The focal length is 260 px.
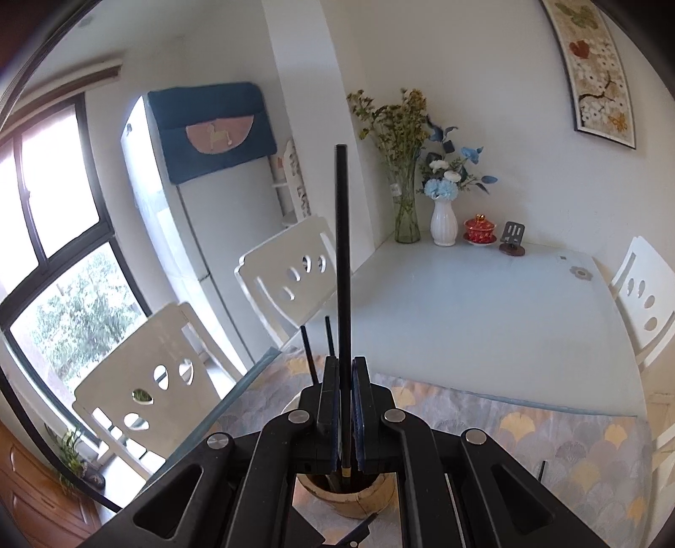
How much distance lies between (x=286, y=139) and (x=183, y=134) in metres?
0.476

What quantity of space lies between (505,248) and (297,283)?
2.207 feet

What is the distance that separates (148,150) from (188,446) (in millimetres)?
966

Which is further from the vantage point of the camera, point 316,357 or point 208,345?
point 208,345

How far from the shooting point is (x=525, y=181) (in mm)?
611

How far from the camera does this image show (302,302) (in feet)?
2.380

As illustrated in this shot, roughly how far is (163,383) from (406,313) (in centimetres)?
54.9

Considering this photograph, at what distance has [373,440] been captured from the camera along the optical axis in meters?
0.071

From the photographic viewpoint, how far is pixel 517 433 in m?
0.264

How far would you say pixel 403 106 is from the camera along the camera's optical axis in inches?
24.75

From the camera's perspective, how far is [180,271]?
3.341 feet

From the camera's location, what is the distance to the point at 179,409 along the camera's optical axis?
0.453 metres

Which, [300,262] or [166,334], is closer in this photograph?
[166,334]

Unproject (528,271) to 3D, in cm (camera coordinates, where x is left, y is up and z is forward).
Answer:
(-53.8, 8.0, 59.2)

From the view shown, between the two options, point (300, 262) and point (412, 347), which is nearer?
point (412, 347)

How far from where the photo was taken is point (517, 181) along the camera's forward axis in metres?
0.626

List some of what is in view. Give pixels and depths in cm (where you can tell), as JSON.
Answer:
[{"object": "black chopstick", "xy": [341, 261]}, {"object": "table", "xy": [464, 304], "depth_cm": 54.1}]

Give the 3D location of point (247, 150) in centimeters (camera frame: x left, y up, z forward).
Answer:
(39.4, 64.2, 94.0)
